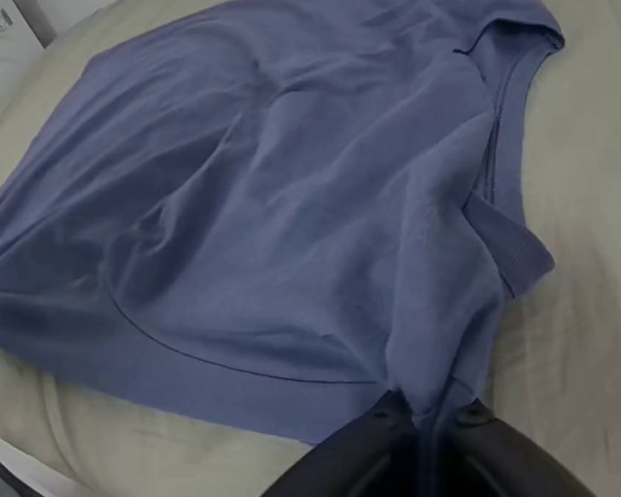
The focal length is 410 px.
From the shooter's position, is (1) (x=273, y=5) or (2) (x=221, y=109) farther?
(1) (x=273, y=5)

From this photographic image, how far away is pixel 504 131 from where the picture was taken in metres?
0.190

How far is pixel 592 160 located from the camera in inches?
6.33

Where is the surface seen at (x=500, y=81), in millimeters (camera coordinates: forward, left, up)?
(208, -106, 98)

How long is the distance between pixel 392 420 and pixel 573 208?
0.129m

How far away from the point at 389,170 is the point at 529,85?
102mm

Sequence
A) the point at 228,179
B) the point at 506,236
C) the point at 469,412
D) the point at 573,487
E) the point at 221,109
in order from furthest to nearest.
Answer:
the point at 221,109 → the point at 228,179 → the point at 506,236 → the point at 469,412 → the point at 573,487

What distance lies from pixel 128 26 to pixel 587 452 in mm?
888

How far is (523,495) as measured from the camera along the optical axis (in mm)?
58

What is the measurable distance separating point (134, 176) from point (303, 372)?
0.196 m

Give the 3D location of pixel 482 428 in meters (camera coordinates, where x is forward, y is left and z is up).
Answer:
(0.081, -0.036, -0.041)

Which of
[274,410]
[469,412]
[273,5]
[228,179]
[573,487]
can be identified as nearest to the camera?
[573,487]

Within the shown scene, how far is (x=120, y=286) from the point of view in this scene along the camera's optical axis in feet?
0.789

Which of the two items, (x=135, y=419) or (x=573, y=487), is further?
(x=135, y=419)

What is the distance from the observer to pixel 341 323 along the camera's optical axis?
16.6 cm

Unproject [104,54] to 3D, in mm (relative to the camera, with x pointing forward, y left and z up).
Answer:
(575, 345, 287)

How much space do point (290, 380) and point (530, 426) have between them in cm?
10.2

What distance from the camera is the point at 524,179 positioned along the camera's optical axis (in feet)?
0.569

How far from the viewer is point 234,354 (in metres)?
0.197

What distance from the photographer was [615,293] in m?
0.128

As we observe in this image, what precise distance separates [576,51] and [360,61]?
0.475 feet

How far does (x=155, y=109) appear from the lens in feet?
1.137

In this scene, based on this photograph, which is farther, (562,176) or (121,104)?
(121,104)
